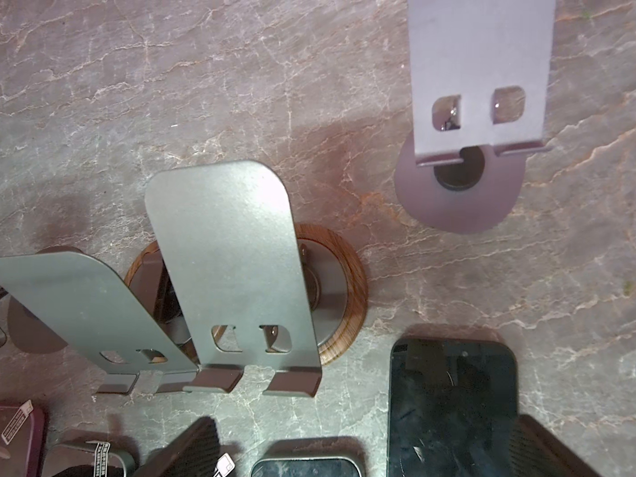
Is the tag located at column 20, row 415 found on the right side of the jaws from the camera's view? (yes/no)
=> No.
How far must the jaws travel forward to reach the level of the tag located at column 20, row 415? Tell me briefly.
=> 101 millimetres ahead.
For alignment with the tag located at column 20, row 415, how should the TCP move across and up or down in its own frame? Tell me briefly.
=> Go 260 millimetres to the left and 117 millimetres down.
